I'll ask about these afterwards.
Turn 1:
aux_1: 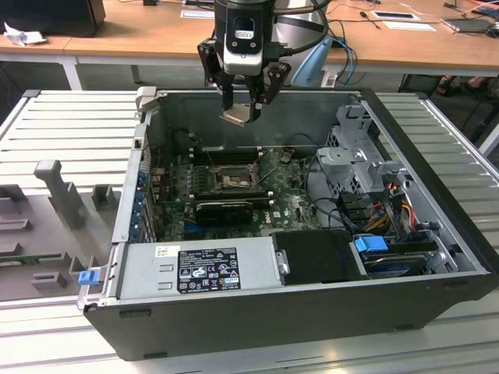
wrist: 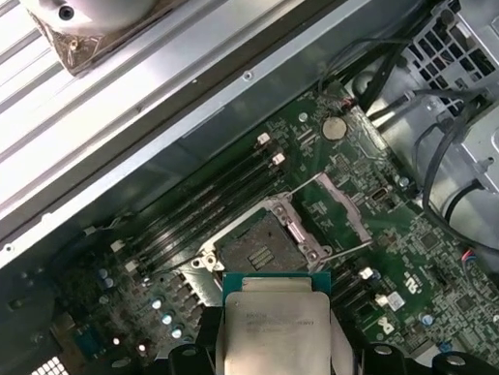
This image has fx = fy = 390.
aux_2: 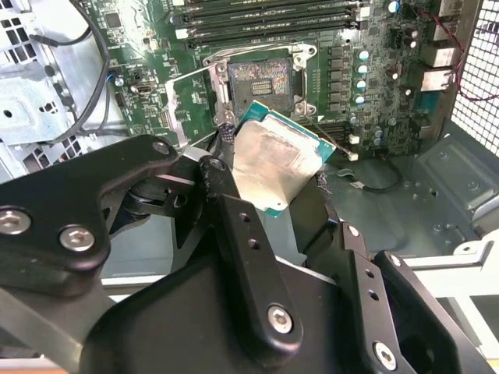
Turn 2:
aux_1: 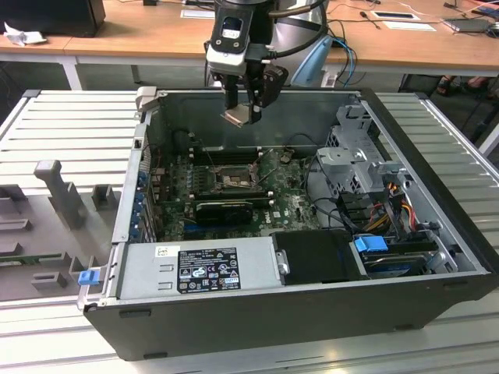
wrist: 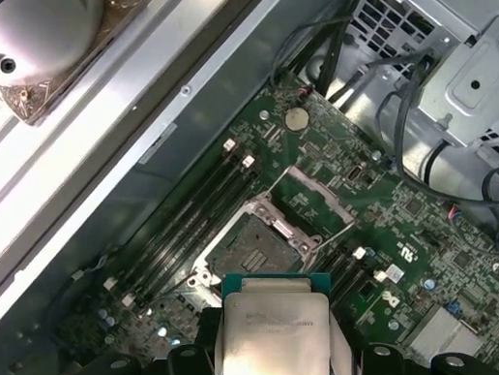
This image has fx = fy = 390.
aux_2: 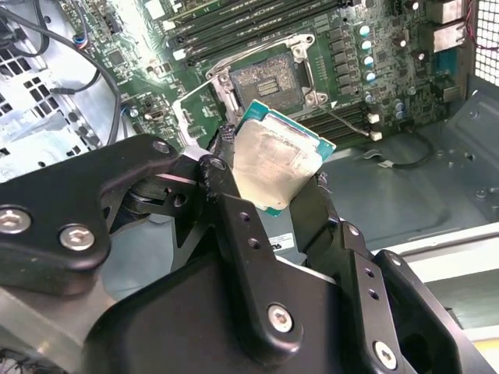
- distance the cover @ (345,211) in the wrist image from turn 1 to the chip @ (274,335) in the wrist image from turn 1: 7.3 inches.
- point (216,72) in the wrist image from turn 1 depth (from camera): 7.1 inches.
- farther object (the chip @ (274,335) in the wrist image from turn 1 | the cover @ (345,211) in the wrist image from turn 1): The cover.
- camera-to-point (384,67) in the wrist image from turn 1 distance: 13.0 inches.
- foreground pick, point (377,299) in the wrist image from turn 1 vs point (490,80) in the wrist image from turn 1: Point (490,80) in the wrist image from turn 1.
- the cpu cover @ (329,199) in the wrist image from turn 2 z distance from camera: 12.7 inches.
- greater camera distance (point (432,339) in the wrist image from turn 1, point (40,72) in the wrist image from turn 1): Point (40,72) in the wrist image from turn 1.
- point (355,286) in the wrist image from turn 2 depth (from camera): 12.3 inches.
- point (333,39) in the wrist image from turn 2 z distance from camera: 13.1 inches.
